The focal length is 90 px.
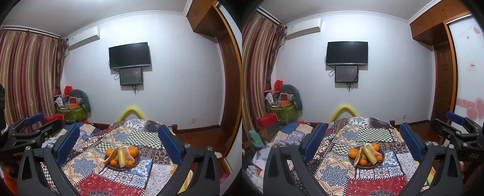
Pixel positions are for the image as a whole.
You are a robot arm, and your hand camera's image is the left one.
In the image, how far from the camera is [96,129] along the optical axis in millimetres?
1201

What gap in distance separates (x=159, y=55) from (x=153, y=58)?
0.458ft

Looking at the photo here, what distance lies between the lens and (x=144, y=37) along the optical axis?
1.378 metres

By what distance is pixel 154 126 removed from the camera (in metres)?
0.772

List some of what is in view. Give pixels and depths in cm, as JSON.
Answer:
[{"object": "plate", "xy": [136, 158], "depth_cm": 41.7}]

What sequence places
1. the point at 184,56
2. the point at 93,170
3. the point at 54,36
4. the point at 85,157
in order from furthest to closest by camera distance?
the point at 54,36
the point at 184,56
the point at 85,157
the point at 93,170

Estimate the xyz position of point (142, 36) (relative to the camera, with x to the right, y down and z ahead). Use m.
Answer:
(0.451, -1.170, 1.382)

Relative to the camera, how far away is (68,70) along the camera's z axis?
202.5 cm

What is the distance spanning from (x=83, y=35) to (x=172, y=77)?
1.995 metres

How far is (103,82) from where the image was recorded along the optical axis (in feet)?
5.842

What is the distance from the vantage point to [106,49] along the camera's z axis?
164.4cm

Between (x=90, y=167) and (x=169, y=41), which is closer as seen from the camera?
(x=90, y=167)

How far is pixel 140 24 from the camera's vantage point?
1.331 m

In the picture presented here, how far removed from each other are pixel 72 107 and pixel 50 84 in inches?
31.02

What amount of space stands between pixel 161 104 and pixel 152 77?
500mm

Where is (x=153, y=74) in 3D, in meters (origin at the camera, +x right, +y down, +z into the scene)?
(0.589, -0.437, 1.471)

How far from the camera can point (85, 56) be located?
1.824 meters

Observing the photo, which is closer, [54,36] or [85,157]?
[85,157]
